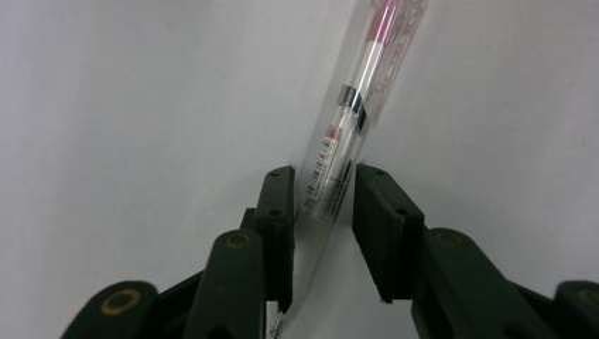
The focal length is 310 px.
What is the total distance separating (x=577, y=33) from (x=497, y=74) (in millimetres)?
26

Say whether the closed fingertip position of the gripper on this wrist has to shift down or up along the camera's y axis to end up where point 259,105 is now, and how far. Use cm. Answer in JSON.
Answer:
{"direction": "up", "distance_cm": 2.9}

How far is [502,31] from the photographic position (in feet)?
0.323

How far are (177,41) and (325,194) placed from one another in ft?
0.243

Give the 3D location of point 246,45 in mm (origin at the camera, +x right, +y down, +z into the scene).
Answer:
(-18, -42, 105)

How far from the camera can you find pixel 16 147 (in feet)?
0.384

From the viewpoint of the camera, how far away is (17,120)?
0.115m

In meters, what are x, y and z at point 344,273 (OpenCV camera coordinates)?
(0.017, 0.039, 0.114)

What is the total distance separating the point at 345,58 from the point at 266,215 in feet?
0.206

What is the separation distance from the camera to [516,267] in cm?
10.9

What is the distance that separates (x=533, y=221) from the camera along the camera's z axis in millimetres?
106

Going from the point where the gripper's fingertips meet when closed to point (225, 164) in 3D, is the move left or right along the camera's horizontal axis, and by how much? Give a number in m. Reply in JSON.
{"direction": "left", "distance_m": 0.037}

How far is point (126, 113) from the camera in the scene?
112 mm

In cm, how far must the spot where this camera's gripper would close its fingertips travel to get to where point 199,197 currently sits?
4.8

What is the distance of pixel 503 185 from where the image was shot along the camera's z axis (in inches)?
4.14

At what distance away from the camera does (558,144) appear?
0.102 metres

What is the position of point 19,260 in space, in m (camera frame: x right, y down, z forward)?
(-0.114, 0.038, 0.124)

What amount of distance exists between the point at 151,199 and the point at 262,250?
71mm

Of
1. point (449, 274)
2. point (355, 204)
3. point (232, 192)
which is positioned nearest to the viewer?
point (449, 274)

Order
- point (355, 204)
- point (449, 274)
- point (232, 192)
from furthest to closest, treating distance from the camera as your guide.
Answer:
point (232, 192)
point (355, 204)
point (449, 274)

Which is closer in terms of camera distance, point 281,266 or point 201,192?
point 281,266

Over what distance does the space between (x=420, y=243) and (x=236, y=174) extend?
0.068 m

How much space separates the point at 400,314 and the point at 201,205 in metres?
0.085

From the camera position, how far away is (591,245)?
0.106 meters

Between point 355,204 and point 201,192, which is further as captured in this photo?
point 201,192

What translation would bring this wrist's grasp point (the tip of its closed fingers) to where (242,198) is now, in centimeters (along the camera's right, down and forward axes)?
(-3.1, 0.4, 0.0)

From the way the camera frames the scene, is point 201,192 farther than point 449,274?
Yes
